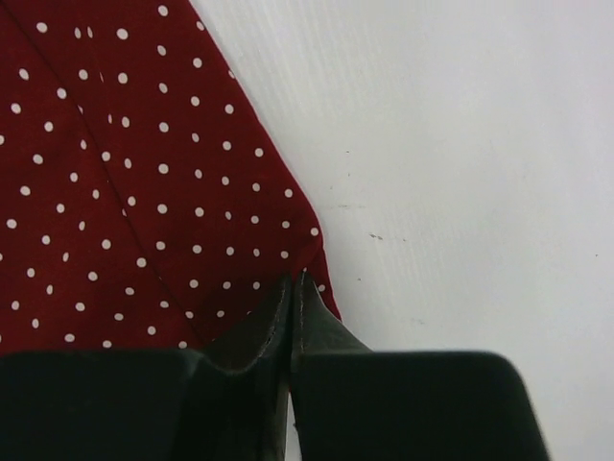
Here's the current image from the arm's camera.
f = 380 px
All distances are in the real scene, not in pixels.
Input: Please estimate how far the spot at x=578, y=102 lies from the spot at x=413, y=210.
Output: 88 mm
Input: Please estimate how far the spot at x=506, y=350 lies from the spot at x=200, y=32.
Output: 179 mm
Input: Please estimate how far the spot at x=335, y=81 lies from the spot at x=364, y=234.
Output: 60 mm
Input: Guess how far the spot at x=200, y=32 is from the lens.
Output: 131 mm
Input: Compare the spot at x=413, y=210 with the spot at x=48, y=100: which one is closer to the camera?
Output: The spot at x=48, y=100
Input: Out of the spot at x=335, y=81 and the spot at x=506, y=350, which one is the farther away?
Output: The spot at x=506, y=350
